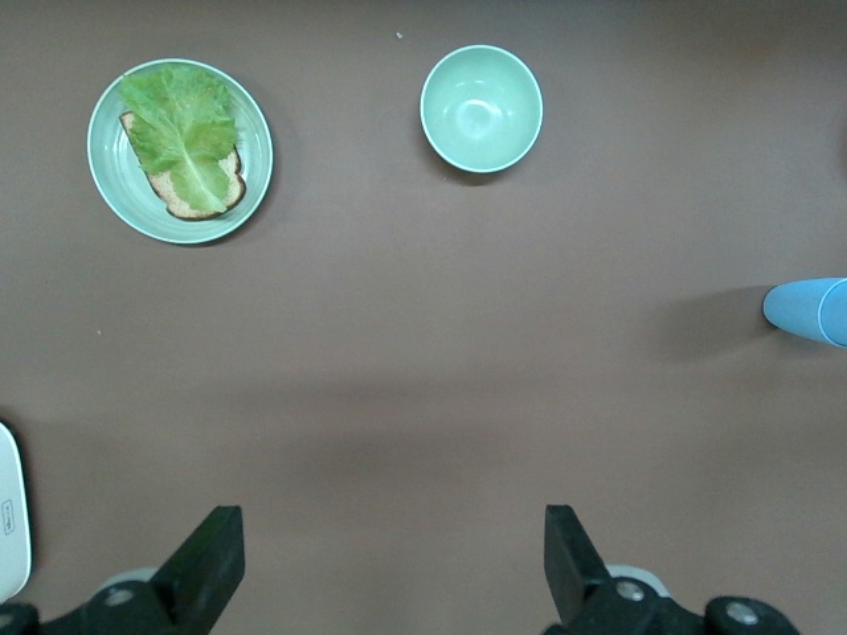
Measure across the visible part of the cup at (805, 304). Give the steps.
Physical span ≈ 6.6 cm
Edge pixels: (805, 281), (805, 336)
Apparent span = 336 − 281 = 55 px
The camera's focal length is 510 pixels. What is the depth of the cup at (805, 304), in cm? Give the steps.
Depth = focal length × physical span / apparent span = 510 × 6.6 / 55 = 61.2 cm
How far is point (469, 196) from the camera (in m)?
0.62
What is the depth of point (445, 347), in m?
0.64
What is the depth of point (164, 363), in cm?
61.3
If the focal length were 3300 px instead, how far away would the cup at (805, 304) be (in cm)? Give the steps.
Depth = focal length × physical span / apparent span = 3300 × 6.6 / 55 = 396.0 cm
